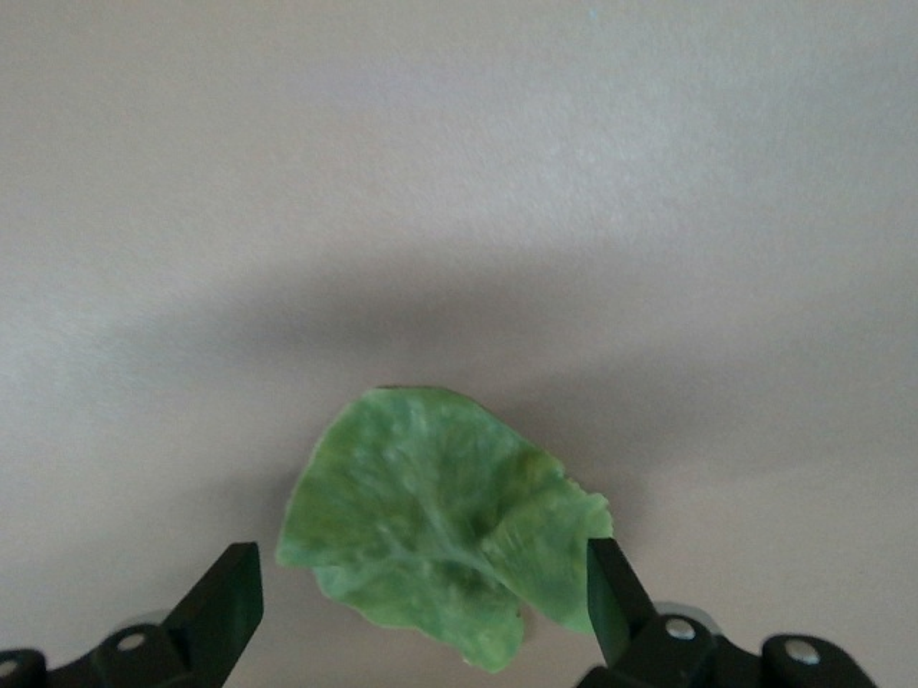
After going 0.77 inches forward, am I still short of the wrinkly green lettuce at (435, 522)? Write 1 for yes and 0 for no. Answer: 1
